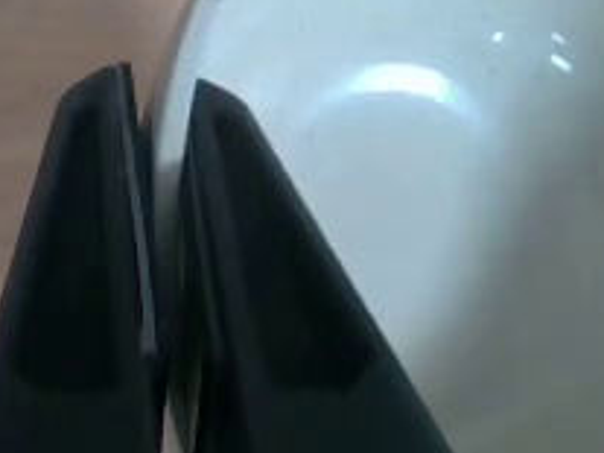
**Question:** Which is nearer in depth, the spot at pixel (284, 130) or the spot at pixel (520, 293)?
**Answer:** Between the spot at pixel (284, 130) and the spot at pixel (520, 293), the one more in the foreground is the spot at pixel (284, 130).

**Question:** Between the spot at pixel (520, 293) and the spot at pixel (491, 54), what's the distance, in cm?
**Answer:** Straight-line distance, the spot at pixel (520, 293) to the spot at pixel (491, 54): 5 cm.

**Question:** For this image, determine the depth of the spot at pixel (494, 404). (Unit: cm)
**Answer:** The spot at pixel (494, 404) has a depth from the camera of 19 cm.

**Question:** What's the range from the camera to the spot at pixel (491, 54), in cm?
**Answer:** Measured from the camera, the spot at pixel (491, 54) is 18 cm away.

